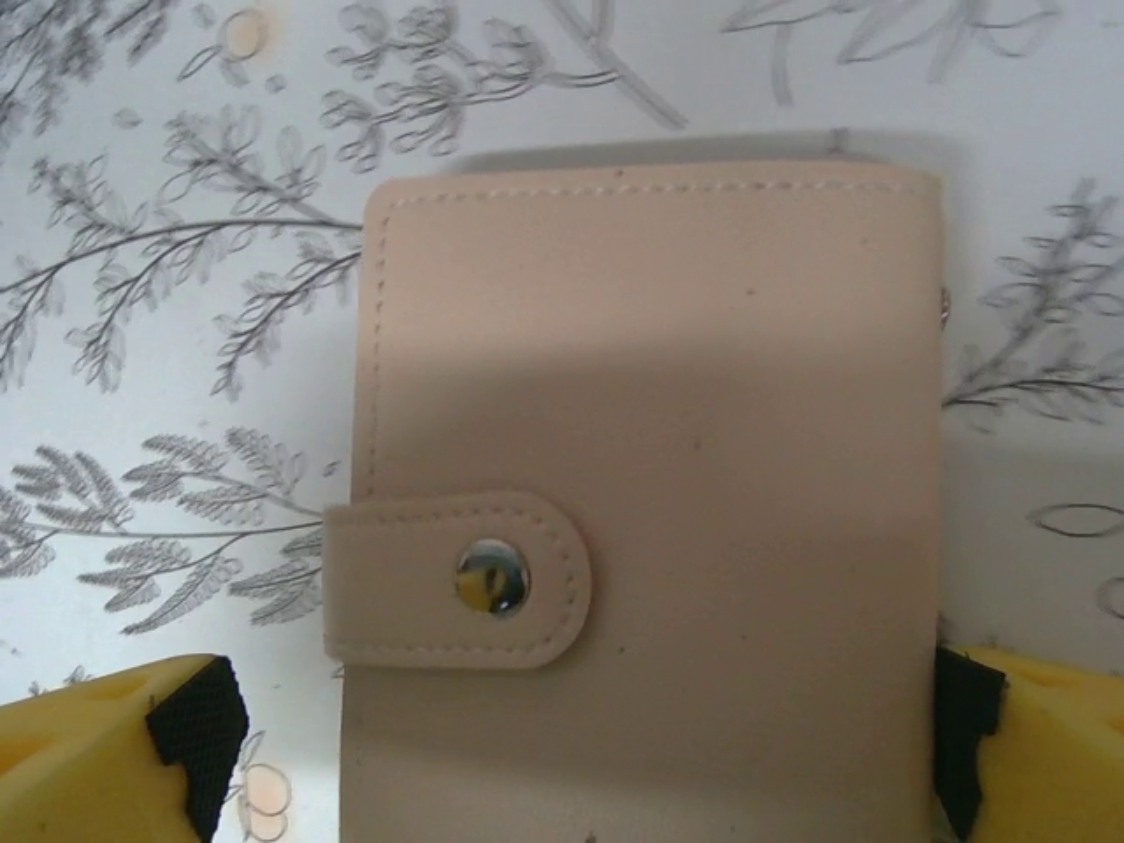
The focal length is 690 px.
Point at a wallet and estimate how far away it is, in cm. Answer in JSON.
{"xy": [703, 387], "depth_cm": 8.7}
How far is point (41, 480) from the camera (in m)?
0.13
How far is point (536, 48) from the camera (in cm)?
10.7
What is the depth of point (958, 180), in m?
0.09
